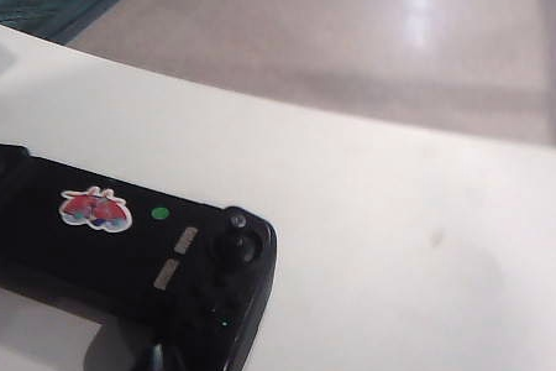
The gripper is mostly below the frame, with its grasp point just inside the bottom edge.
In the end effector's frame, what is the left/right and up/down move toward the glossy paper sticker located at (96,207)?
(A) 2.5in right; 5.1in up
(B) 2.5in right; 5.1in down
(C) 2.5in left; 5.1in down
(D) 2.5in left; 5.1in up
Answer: C
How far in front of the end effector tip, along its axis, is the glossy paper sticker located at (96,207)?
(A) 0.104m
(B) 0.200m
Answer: B
